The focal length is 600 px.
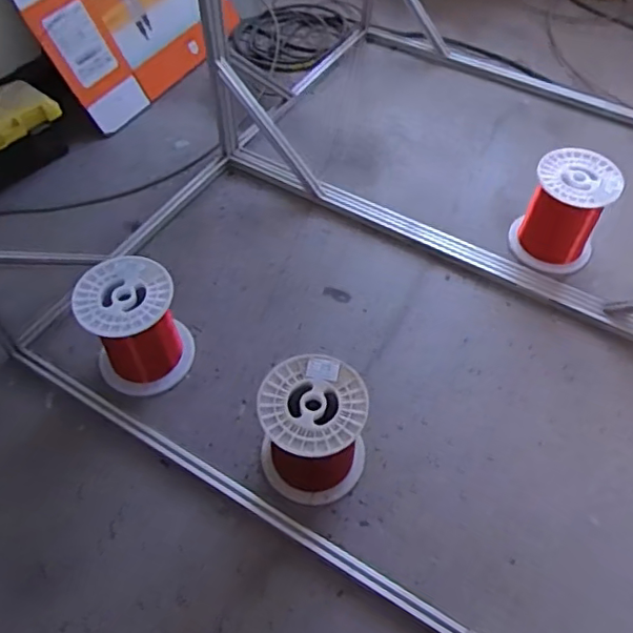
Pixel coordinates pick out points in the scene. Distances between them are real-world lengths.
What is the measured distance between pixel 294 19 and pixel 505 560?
6.350 feet

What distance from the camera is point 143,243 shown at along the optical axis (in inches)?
61.70

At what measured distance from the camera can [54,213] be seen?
1.700 metres

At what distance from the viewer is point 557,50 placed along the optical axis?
83.38 inches

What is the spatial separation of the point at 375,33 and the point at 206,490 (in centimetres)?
162.2

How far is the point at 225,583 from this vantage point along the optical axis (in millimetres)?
1096

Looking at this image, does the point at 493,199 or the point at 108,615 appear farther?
the point at 493,199

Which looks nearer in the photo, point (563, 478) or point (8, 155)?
point (563, 478)

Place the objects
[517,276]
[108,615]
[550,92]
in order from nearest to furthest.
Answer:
1. [108,615]
2. [517,276]
3. [550,92]

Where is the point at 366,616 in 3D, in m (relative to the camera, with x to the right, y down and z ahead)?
(0.089, 0.534, 1.069)

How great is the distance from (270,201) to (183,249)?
0.282 metres

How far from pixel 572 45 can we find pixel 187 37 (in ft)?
4.400

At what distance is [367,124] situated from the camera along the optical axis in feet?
6.276

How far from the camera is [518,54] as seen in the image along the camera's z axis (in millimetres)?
2071

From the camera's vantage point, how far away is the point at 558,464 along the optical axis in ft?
4.124

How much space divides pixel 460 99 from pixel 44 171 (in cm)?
130.0

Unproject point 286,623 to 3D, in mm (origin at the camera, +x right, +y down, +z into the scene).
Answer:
(-54, 549, 1076)

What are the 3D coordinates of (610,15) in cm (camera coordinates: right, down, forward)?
(109.2, -111.9, 223.0)

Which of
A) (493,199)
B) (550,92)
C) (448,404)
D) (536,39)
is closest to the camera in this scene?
(448,404)

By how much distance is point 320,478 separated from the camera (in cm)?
121.1

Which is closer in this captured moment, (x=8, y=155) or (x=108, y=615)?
(x=108, y=615)

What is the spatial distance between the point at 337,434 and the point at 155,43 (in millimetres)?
1526

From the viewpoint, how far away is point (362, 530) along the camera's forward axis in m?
1.164
